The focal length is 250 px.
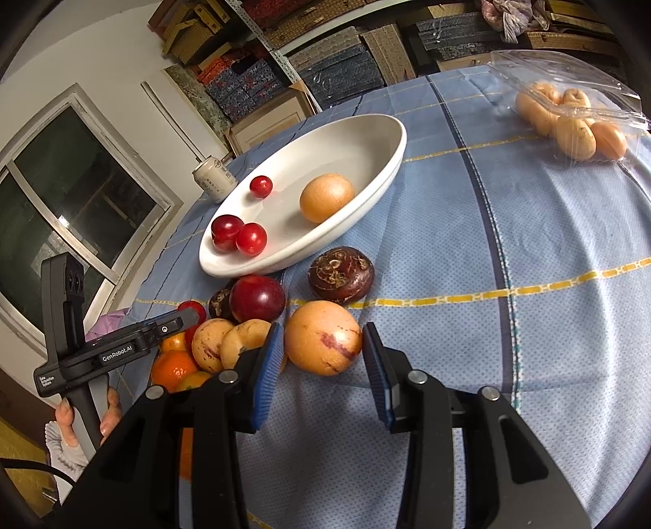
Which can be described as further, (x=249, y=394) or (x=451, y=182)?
(x=451, y=182)

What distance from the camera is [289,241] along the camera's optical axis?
22.0 cm

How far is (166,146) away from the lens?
1143 mm

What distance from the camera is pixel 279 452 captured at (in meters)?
0.115

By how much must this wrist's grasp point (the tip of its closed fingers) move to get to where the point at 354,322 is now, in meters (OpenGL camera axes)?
(0.015, 0.009, 0.007)

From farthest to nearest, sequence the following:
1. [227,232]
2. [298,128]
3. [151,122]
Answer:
1. [151,122]
2. [298,128]
3. [227,232]

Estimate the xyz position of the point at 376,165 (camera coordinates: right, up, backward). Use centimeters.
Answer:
(5.4, 10.0, -22.7)

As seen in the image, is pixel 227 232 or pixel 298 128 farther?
pixel 298 128

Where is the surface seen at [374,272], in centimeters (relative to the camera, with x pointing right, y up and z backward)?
(3.3, -0.3, -15.4)

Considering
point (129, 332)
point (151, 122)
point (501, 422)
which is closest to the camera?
point (501, 422)

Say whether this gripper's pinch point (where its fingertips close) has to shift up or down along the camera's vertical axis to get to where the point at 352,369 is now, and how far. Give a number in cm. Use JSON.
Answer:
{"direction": "down", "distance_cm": 1.9}

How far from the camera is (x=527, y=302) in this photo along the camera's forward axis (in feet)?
0.311

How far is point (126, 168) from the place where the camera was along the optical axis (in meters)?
1.024

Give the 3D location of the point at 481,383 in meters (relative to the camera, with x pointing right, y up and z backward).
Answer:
(0.073, -0.053, -0.088)

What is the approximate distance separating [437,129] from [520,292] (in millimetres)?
221

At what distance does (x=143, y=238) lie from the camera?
3.780 ft

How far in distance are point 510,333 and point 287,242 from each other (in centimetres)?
18.5

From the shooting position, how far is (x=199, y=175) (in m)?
0.417

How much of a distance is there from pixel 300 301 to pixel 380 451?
0.113m

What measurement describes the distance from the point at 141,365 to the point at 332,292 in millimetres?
311

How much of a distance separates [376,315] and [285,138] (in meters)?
0.548

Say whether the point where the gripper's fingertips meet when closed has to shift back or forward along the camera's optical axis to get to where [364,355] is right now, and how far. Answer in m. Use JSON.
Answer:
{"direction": "back", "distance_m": 0.023}

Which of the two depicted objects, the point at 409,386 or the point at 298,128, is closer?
the point at 409,386

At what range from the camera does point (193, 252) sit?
1.260 ft

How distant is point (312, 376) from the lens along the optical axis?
138 mm

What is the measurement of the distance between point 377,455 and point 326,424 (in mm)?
34

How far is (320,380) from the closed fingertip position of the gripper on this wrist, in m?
0.028
